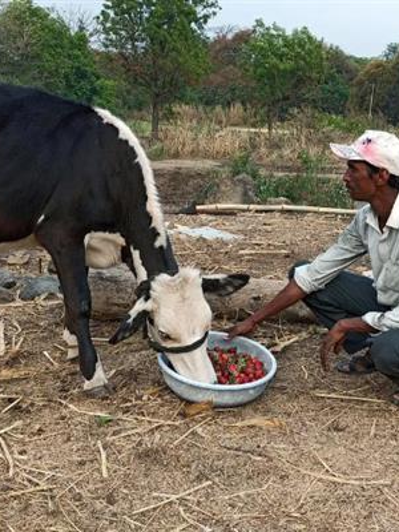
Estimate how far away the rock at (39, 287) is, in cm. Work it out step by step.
Endpoints: (19, 289), (59, 286)
True span ≈ 31.5 cm
Span in pixels = sqrt((59 - 19)^2 + (289 - 286)^2) = 40 px
Focal length ≈ 690 px
Depth = focal length * true span / span in pixels = 690 * 31.5 / 40 = 543.4 cm
